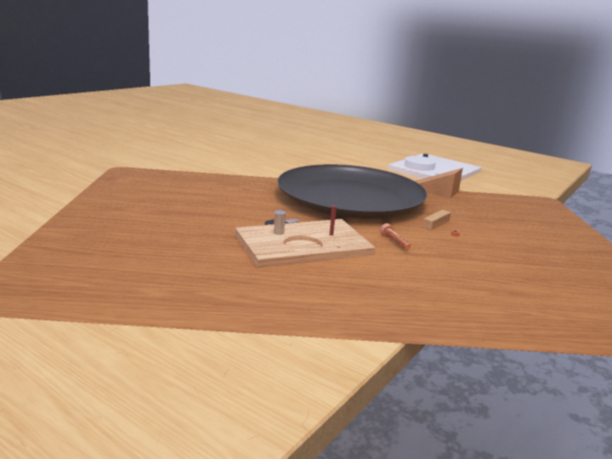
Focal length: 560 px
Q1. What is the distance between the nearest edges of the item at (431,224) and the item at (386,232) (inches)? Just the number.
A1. 2.1

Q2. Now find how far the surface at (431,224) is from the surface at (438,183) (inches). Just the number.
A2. 6.0

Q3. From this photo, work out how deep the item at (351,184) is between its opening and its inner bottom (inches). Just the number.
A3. 0.7

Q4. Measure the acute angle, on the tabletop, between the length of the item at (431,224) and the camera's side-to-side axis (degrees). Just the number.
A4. 50

